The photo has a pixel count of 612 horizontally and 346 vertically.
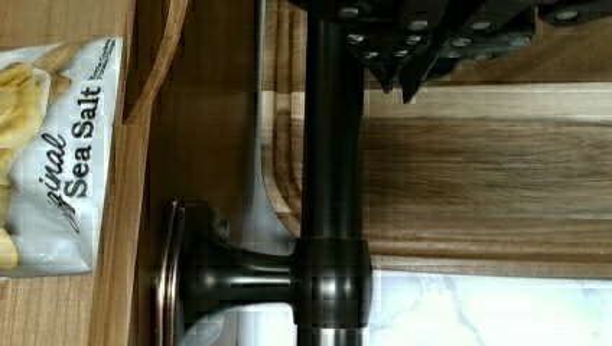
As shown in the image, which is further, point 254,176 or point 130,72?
point 254,176

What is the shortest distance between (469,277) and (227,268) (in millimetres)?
124

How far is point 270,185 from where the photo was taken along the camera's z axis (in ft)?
0.717

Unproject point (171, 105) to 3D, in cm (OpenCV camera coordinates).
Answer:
(-4.4, -1.9, 13.8)

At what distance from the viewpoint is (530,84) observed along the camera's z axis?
21.0cm

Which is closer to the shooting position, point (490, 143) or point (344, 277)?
point (344, 277)

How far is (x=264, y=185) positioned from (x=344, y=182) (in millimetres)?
82

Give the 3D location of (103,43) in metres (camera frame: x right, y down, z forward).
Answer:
(-0.087, -0.052, 0.186)

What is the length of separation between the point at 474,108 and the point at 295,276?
126 millimetres

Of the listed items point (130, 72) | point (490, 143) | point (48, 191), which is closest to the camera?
point (130, 72)

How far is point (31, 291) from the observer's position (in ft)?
0.687

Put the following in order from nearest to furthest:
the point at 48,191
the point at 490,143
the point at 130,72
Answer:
the point at 130,72, the point at 48,191, the point at 490,143

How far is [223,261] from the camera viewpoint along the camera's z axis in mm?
136

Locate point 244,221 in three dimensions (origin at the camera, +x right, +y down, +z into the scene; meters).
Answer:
(-0.032, 0.025, 0.210)

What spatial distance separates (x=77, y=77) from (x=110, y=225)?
0.284 feet

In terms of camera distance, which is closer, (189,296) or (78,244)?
(189,296)

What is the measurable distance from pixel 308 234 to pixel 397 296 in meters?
0.089

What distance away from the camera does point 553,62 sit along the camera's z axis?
21.1 cm

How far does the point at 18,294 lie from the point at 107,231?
0.432ft

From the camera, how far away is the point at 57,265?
19.1cm

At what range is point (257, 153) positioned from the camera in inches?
8.83

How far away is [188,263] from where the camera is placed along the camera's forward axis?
0.431 feet

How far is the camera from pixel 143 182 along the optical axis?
121 millimetres
